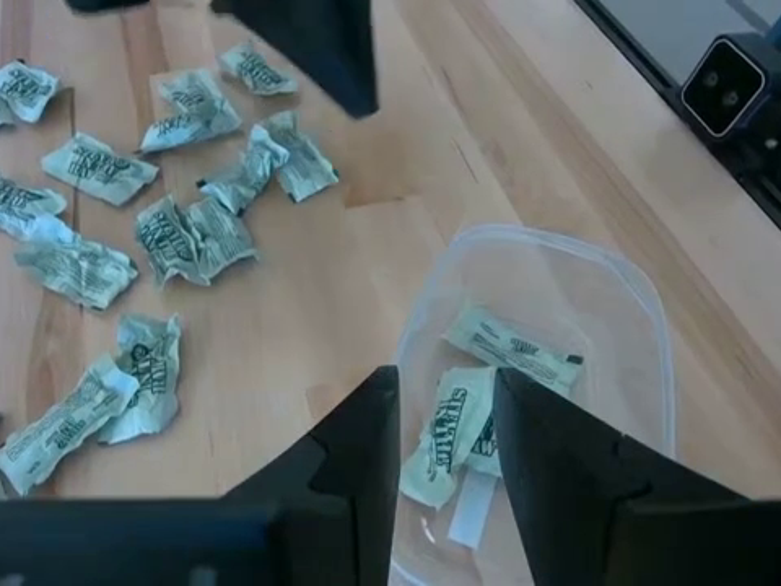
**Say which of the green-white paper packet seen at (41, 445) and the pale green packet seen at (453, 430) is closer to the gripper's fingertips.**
the pale green packet

